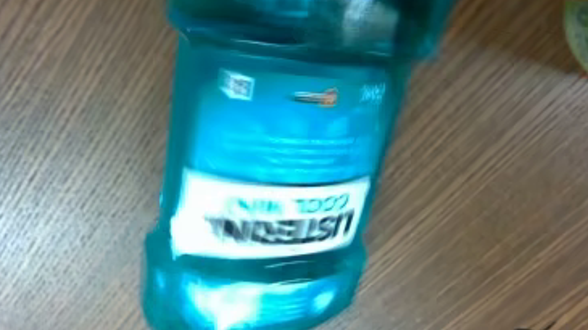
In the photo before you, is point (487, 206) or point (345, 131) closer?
point (345, 131)

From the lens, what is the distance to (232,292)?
0.145 metres

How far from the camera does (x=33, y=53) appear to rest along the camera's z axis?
164mm

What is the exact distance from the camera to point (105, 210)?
191mm

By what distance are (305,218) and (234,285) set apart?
27mm

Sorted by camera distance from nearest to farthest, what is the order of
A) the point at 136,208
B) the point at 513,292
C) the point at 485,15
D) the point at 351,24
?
the point at 351,24 < the point at 485,15 < the point at 136,208 < the point at 513,292

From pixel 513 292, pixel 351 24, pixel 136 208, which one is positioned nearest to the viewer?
pixel 351 24

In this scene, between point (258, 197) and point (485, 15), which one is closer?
point (258, 197)

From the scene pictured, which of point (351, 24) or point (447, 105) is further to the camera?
point (447, 105)

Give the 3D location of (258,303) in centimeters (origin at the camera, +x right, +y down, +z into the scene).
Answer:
(-1.0, 3.9, 14.7)

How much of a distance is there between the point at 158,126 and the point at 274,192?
63mm

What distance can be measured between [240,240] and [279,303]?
23 millimetres

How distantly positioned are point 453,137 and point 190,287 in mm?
106

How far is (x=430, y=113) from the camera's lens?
18.5 centimetres

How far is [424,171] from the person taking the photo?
0.194 metres

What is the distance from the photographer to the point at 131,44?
0.544 ft

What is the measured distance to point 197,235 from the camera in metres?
0.142

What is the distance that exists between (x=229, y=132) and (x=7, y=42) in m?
0.089

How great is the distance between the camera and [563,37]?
17.7cm

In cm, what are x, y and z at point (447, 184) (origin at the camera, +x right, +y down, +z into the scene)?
(5.6, 0.7, 19.7)

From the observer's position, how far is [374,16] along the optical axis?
127 millimetres

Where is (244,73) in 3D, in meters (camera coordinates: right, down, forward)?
(-0.012, -0.022, 0.125)

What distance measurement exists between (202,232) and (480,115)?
0.107 m
